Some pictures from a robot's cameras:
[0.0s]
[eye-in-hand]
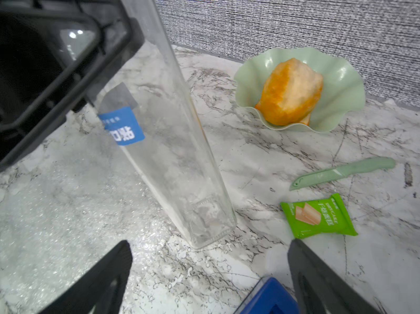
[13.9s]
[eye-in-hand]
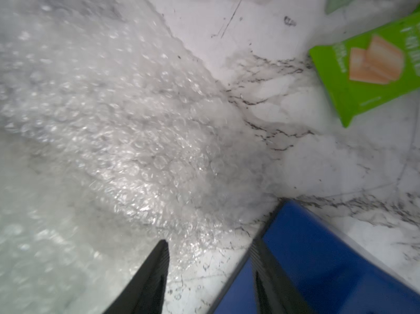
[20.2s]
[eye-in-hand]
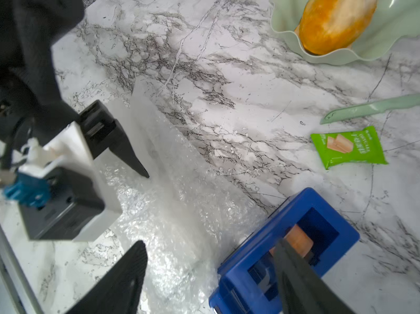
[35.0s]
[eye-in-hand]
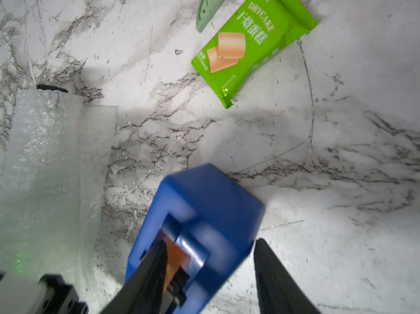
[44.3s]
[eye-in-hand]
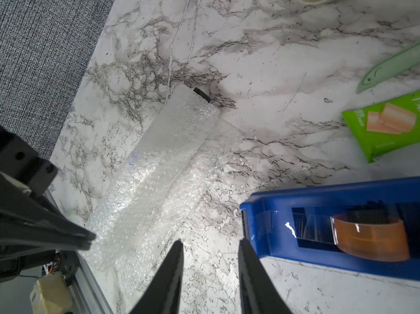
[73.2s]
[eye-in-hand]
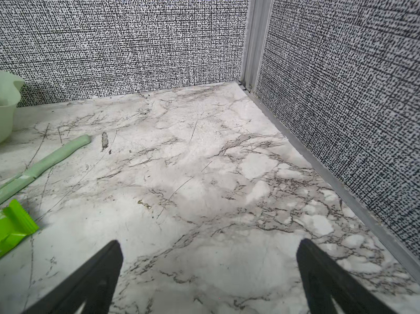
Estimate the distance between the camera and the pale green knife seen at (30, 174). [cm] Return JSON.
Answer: {"answer_cm": 22.9}
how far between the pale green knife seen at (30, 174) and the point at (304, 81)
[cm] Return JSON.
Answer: {"answer_cm": 44.9}
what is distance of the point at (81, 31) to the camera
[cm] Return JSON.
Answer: {"answer_cm": 31.8}
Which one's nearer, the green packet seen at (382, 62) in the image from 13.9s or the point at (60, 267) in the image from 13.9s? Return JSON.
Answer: {"answer": "green packet seen at (382, 62) in the image from 13.9s"}
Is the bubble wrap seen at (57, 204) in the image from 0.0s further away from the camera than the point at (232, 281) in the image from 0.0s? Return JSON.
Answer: {"answer": true}
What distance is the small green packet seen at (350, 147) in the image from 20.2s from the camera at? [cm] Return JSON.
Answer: {"answer_cm": 24.7}
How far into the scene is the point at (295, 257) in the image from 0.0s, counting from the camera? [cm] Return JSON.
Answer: {"answer_cm": 9.2}
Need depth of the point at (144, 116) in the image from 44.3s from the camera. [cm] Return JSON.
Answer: {"answer_cm": 37.0}
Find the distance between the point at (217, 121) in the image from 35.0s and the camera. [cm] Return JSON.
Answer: {"answer_cm": 15.7}
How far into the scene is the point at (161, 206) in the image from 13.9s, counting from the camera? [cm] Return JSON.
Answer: {"answer_cm": 13.5}
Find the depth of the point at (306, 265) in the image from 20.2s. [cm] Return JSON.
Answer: {"answer_cm": 7.5}
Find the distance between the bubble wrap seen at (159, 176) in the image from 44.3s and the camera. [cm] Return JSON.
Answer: {"answer_cm": 26.9}
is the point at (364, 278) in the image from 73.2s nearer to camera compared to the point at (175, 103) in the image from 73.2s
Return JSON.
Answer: {"answer": true}
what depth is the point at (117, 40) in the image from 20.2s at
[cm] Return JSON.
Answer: {"answer_cm": 44.2}
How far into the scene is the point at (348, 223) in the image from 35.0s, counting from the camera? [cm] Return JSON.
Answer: {"answer_cm": 12.3}
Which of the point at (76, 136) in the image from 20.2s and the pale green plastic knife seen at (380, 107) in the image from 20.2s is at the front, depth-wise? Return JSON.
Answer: {"answer": "point at (76, 136) in the image from 20.2s"}
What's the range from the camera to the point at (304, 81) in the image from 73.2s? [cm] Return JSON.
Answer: {"answer_cm": 32.7}
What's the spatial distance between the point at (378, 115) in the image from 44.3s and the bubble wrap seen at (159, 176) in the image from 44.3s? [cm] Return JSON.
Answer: {"answer_cm": 26.8}
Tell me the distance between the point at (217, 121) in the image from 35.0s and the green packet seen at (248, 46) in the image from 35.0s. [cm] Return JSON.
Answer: {"answer_cm": 5.9}
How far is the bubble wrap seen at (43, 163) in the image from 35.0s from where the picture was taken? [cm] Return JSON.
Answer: {"answer_cm": 20.7}
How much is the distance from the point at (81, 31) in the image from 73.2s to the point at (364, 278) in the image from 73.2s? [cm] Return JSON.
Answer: {"answer_cm": 51.8}
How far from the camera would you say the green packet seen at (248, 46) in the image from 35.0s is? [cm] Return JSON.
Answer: {"answer_cm": 12.6}
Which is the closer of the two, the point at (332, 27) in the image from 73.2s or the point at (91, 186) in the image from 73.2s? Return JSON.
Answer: {"answer": "point at (91, 186) in the image from 73.2s"}
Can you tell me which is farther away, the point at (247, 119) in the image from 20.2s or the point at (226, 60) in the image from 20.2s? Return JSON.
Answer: {"answer": "point at (226, 60) in the image from 20.2s"}
